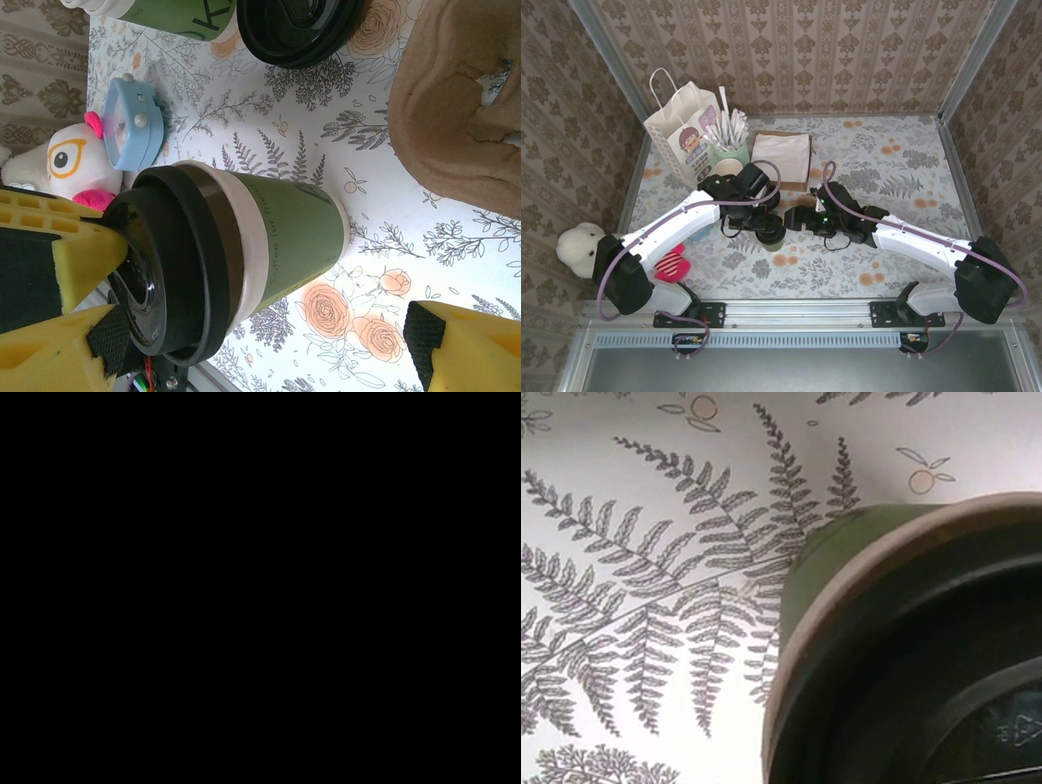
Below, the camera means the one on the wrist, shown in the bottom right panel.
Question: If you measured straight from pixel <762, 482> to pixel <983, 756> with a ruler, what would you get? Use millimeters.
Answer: approximately 137 millimeters

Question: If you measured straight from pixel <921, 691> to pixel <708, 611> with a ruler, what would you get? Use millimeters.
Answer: approximately 139 millimeters

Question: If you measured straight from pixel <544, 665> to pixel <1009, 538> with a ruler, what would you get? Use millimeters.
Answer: approximately 169 millimeters

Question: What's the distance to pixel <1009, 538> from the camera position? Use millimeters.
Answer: approximately 85 millimeters

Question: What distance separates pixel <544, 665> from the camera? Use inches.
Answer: approximately 8.3 inches

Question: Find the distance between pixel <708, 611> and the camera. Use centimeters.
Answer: approximately 21.2 centimeters

